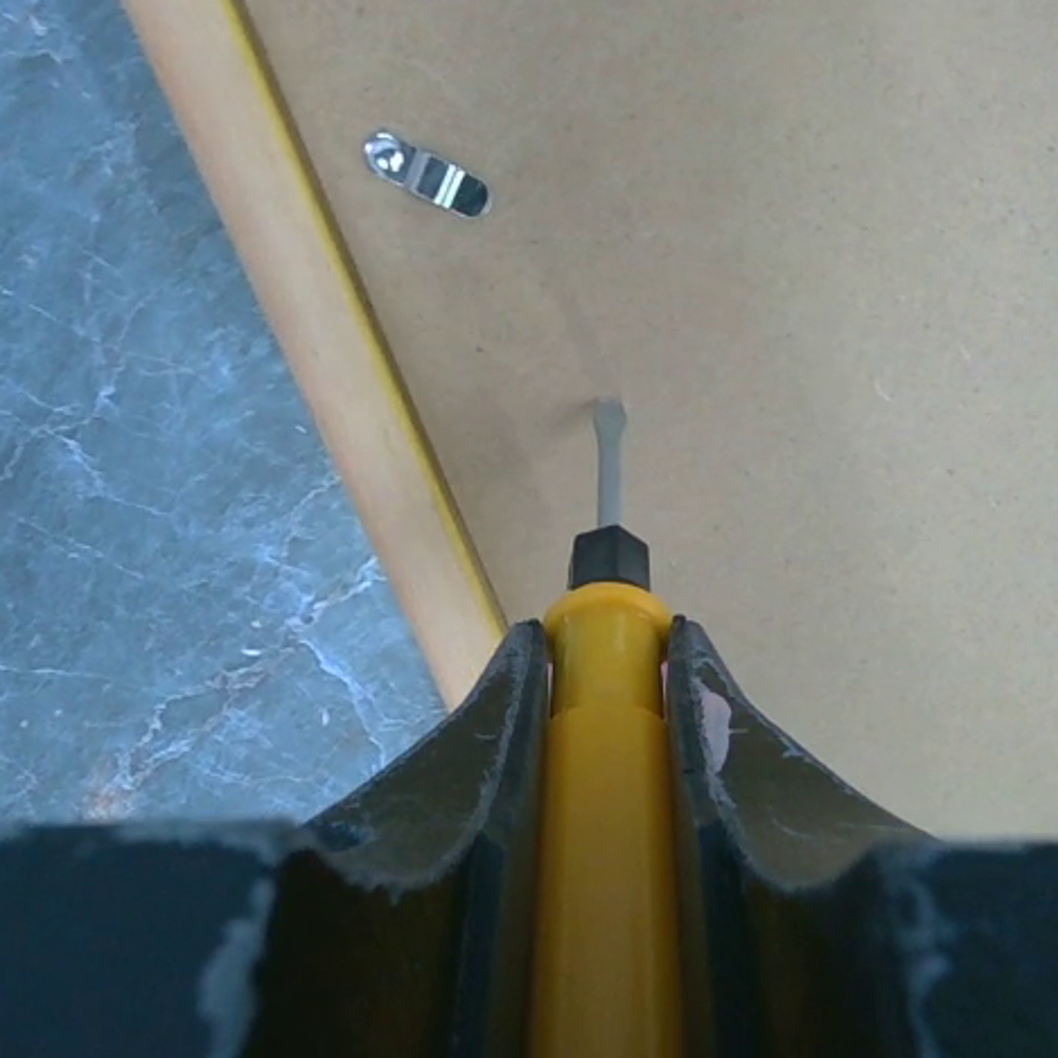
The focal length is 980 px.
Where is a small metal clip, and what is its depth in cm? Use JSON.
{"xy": [429, 177], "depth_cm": 17.7}
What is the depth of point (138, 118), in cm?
17.8
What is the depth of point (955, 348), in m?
0.199
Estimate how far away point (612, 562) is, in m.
0.139
